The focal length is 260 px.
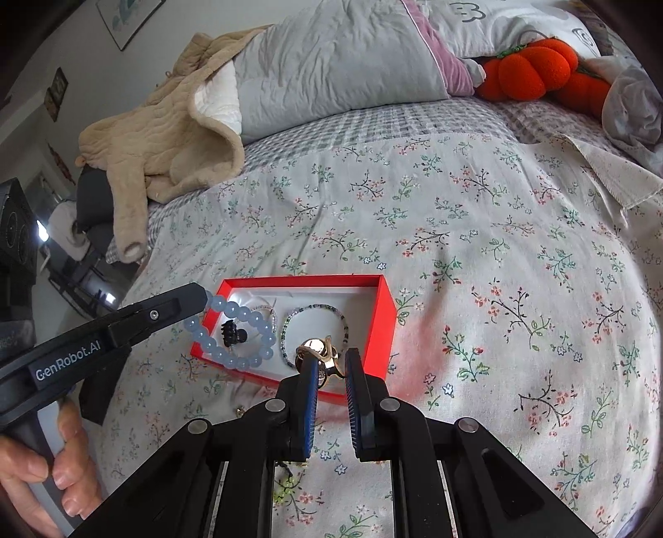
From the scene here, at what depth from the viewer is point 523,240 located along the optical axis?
0.209 meters

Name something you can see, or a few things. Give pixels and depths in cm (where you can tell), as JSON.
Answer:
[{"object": "gold ornament", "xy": [321, 352]}, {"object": "red box", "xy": [383, 314], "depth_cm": 18.2}, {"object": "dark bead bracelet", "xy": [314, 326]}, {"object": "light blue bead bracelet", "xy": [238, 335]}]

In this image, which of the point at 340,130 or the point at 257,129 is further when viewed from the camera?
the point at 257,129

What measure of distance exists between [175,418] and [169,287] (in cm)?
25.3

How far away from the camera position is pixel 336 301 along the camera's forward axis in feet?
0.686

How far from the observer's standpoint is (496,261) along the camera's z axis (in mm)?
208

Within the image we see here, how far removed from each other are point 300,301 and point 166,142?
962mm

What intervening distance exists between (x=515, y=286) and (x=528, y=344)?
0.187ft

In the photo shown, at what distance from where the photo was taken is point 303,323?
214 mm

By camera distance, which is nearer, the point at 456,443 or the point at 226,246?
the point at 456,443

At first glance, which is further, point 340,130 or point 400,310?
point 340,130

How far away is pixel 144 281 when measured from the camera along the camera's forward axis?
50.0 centimetres

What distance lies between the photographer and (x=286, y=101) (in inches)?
21.05

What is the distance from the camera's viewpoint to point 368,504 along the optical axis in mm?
141

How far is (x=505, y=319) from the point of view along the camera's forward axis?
0.182 metres

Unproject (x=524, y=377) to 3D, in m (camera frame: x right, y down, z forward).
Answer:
(0.150, 0.067, 0.150)

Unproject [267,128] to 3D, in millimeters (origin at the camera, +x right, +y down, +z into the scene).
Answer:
(-189, -472, 614)

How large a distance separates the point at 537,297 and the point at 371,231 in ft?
0.666
